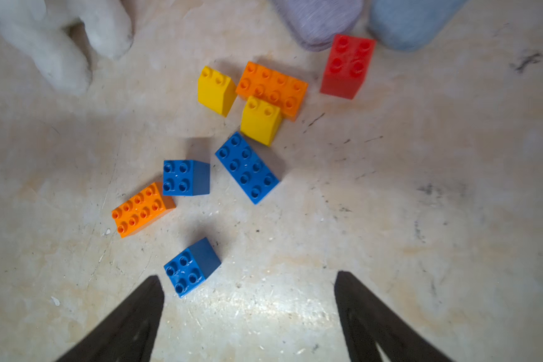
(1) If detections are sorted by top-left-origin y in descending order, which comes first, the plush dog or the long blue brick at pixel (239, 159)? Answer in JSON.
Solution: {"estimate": "the long blue brick"}
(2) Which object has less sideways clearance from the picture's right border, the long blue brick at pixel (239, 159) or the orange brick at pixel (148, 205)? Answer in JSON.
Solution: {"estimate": "the long blue brick"}
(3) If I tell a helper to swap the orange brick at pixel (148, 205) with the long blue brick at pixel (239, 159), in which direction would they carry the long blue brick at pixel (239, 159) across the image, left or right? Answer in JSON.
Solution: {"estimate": "left"}
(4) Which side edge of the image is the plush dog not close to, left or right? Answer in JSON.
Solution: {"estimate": "right"}
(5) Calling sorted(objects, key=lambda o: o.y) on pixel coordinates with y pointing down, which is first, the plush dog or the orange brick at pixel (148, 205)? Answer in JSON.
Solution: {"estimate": "the plush dog"}
